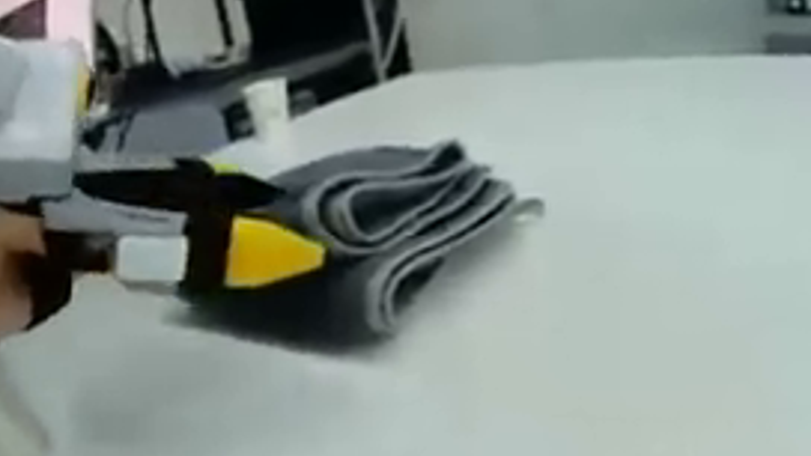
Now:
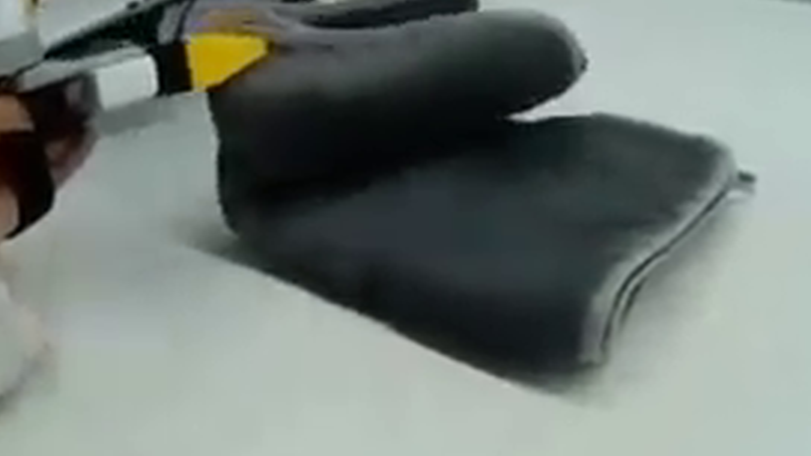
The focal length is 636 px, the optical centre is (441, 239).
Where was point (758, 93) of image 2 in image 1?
[665, 150]
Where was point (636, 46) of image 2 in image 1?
[550, 122]
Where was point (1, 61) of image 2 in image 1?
moved
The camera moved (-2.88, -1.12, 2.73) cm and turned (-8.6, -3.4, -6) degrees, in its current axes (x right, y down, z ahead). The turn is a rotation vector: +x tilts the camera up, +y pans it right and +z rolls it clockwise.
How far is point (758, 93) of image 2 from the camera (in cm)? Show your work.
Match in image 1: (665, 150)
Lens distortion: too large to triangulate
Depth by eye ≈ 50.0 cm
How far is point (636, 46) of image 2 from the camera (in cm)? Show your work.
Match in image 1: (550, 122)
Lens distortion: too large to triangulate
Depth by eye ≈ 65.9 cm
